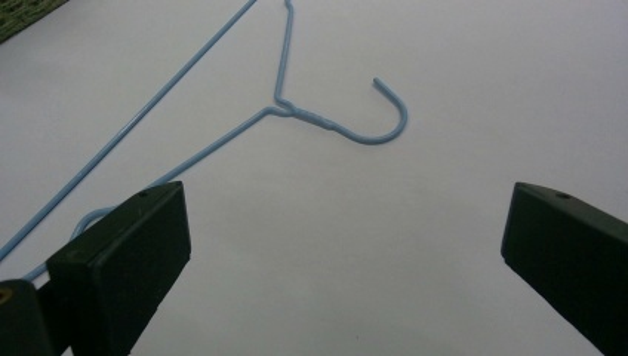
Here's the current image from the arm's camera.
| line length point column 385, row 198 to point column 437, row 131 (metres) | 0.066 |
| point column 445, row 168 distance from lens (metres) | 0.209 |
| camera range to point column 385, row 198 (metres) | 0.202 |
| estimated depth of point column 448, row 76 (metres) | 0.252 |
| point column 437, row 131 or point column 88, row 134 farther away | point column 88, row 134 |
